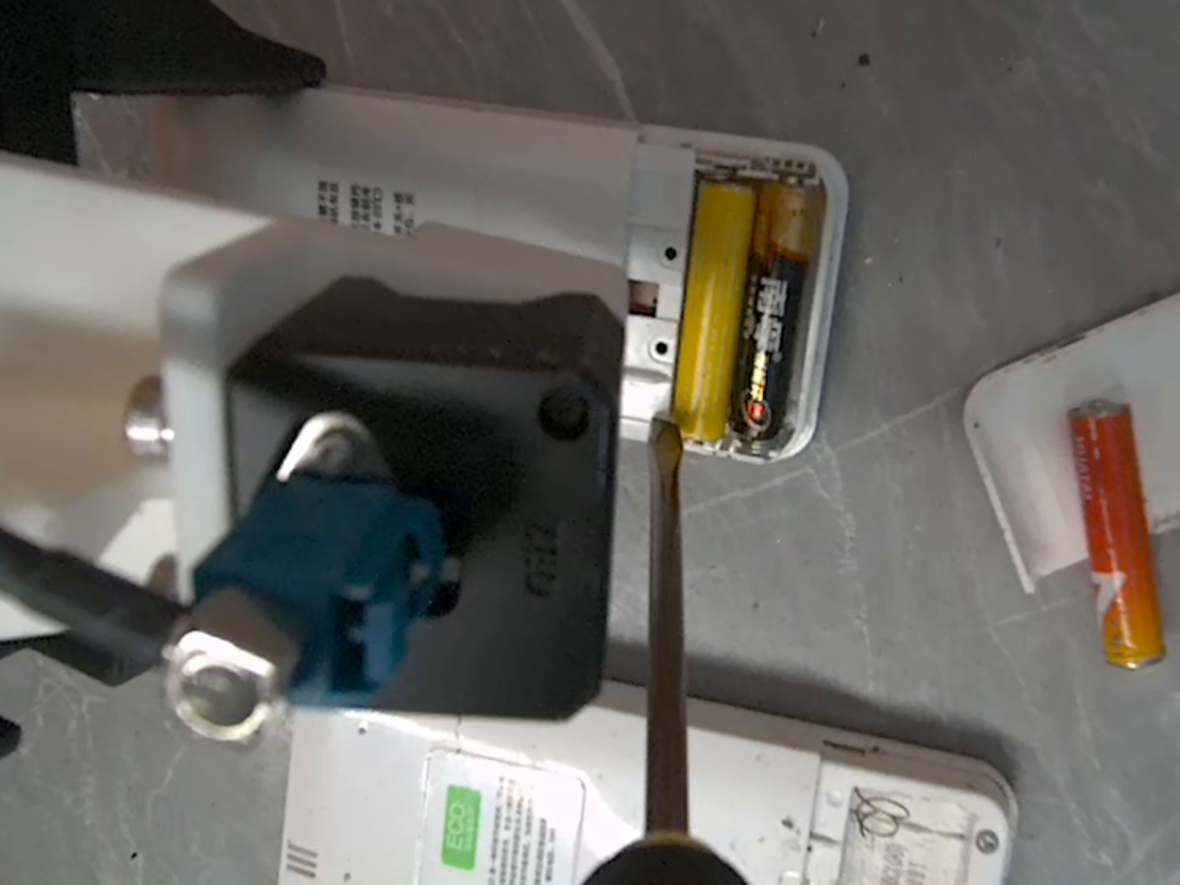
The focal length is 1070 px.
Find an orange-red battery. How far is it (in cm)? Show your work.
Position in the image: (1106, 462)
Edge pixels: (1097, 400), (1138, 666)
Span in the image = sqrt((1138 - 1097)**2 + (666 - 400)**2) = 269 px
Actual span ~ 4.4 cm
Depth = focal length * actual span / span in the image = 1070 * 4.4 / 269 = 17.5 cm
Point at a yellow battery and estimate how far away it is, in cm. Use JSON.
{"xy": [725, 199], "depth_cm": 18.5}
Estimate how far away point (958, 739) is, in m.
0.202
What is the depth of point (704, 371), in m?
0.190
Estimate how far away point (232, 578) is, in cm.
6.9
